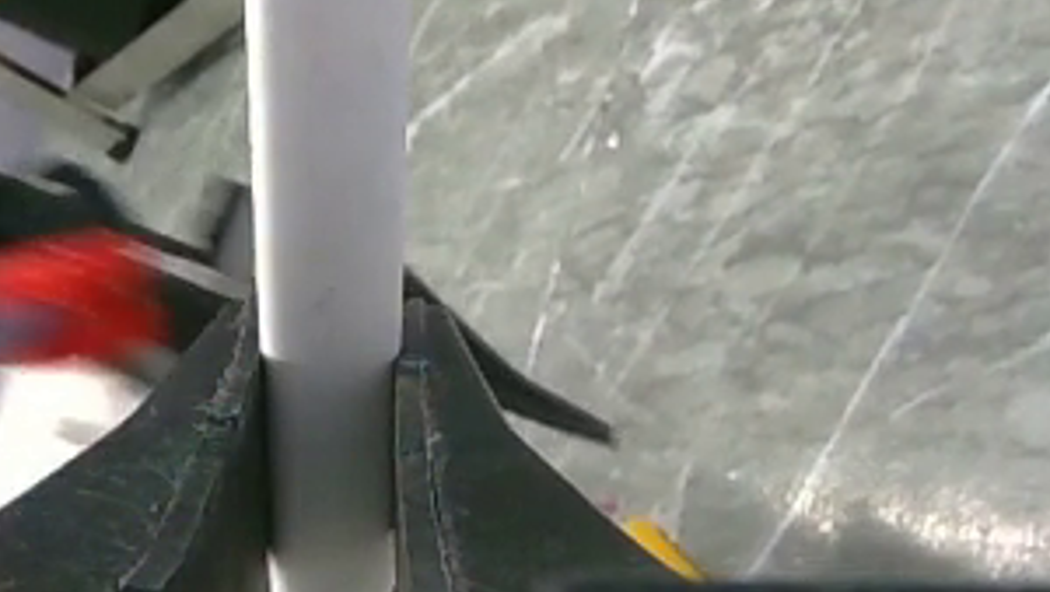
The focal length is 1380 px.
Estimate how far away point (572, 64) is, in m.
0.518
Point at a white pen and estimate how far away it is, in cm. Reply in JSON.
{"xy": [327, 40], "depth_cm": 10.7}
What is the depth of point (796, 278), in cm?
39.9
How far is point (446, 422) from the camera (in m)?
0.107
